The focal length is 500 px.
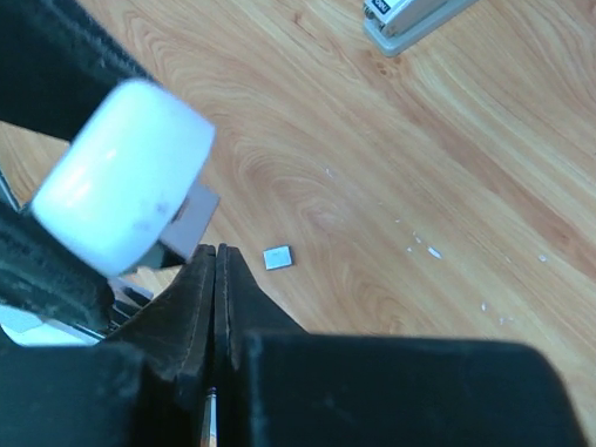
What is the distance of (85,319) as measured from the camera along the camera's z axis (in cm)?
7.3

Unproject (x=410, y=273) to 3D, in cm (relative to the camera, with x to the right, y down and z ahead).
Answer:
(6.3, 2.9, 30.8)

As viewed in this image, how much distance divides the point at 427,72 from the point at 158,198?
11.60 inches

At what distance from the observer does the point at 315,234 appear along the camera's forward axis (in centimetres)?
32.4

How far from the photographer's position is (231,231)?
336 mm

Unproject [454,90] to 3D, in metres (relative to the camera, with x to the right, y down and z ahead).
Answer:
(0.094, -0.081, 0.323)

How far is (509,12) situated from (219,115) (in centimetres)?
19.3

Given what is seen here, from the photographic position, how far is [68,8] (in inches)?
2.85

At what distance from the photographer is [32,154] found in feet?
1.26

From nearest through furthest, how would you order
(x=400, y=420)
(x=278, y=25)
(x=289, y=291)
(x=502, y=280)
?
(x=400, y=420), (x=502, y=280), (x=289, y=291), (x=278, y=25)

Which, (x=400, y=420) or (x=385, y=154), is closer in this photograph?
(x=400, y=420)

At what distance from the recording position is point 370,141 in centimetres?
32.8

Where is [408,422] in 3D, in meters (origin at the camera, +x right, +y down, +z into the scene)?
(0.007, 0.012, 0.033)

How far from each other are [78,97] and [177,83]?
0.991 feet

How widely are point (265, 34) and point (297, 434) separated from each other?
36.0 cm

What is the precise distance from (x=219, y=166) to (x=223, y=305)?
0.849 feet

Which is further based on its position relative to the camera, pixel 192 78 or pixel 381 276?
pixel 192 78

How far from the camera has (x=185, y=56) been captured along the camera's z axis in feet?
1.21

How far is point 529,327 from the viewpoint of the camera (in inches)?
11.44

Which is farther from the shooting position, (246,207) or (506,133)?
(246,207)

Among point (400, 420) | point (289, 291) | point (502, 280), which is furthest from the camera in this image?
point (289, 291)

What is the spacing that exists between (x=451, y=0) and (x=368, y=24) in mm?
50

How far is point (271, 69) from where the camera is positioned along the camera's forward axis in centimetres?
35.2
